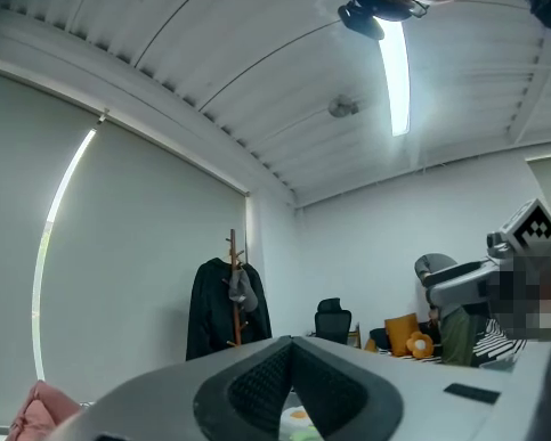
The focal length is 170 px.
| range the surface at <330, 106> to the surface at <399, 198> | 198 centimetres. |
| the surface at <266, 331> compared to the surface at <353, 282>, nearer | The surface at <266, 331>. |
| camera-to-surface at <399, 198> distance | 243 centimetres. |
| Distance (the surface at <353, 282>, the surface at <244, 194>) | 214 centimetres. |
| lens-to-surface at <244, 194> distance | 258 centimetres. |
| farther from lens, the surface at <330, 106> or the surface at <281, 263> | The surface at <281, 263>. |
| depth to the surface at <355, 301> | 227 centimetres. |
| estimated 3D distance, the surface at <355, 301> to the surface at <266, 331> | 177 centimetres. |
